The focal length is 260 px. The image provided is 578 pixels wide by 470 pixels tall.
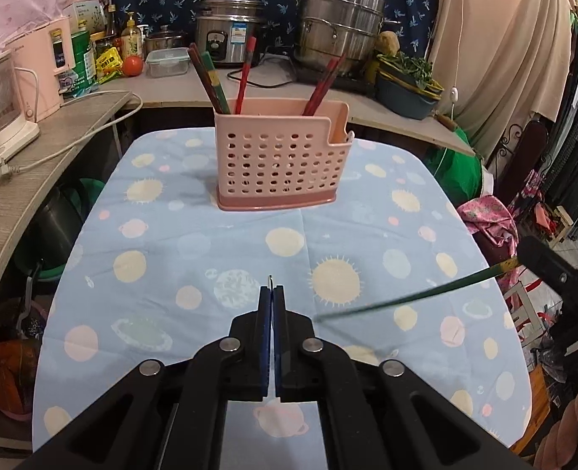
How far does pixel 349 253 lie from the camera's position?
1.127 feet

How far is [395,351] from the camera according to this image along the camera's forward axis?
26.2 cm

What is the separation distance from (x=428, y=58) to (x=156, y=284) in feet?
4.192

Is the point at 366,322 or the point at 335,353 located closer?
the point at 335,353

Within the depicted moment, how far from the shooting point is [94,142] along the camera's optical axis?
1.714 ft

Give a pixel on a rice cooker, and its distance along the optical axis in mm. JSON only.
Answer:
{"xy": [229, 34], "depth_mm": 623}

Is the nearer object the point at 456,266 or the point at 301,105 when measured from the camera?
the point at 301,105

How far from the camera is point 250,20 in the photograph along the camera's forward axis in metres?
0.614

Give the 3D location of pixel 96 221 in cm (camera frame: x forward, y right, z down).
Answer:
(30.8, -28.5, -1.8)

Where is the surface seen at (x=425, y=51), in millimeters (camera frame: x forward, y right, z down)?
(814, 626, -796)

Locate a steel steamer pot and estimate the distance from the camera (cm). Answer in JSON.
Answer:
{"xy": [339, 32], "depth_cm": 58.0}

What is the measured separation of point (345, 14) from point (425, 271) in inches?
28.28

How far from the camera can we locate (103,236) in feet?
0.965

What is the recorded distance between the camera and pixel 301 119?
0.278 meters

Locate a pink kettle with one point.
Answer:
[46, 70]

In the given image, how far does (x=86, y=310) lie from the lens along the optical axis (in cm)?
22.5

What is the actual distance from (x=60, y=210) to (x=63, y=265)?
4.95 inches

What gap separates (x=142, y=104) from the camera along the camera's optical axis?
0.464 meters

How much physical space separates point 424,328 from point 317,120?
0.953 ft

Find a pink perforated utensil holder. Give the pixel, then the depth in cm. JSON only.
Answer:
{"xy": [282, 159], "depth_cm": 31.9}

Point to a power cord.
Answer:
(73, 142)
